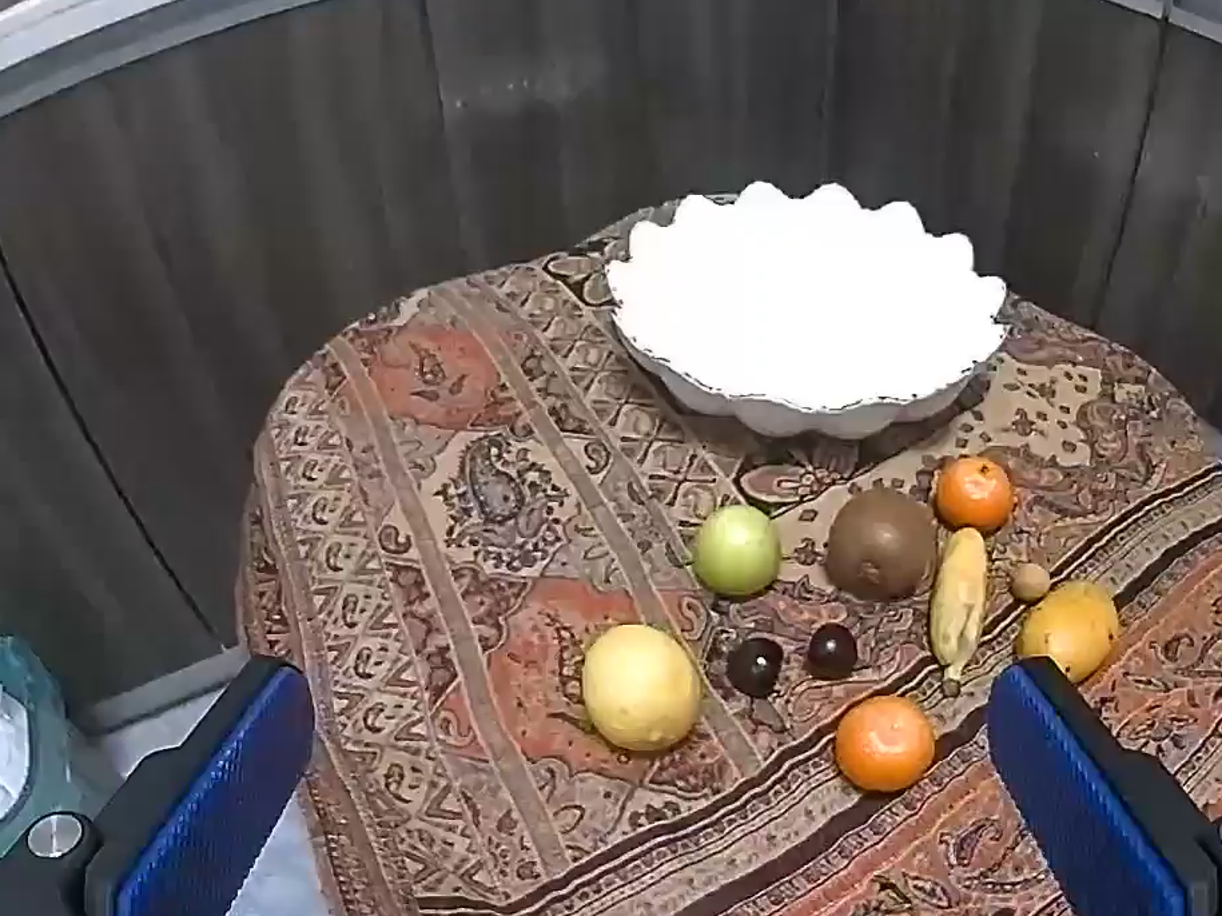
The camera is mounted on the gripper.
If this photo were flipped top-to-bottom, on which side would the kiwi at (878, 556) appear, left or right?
right

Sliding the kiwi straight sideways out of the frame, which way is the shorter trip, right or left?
right

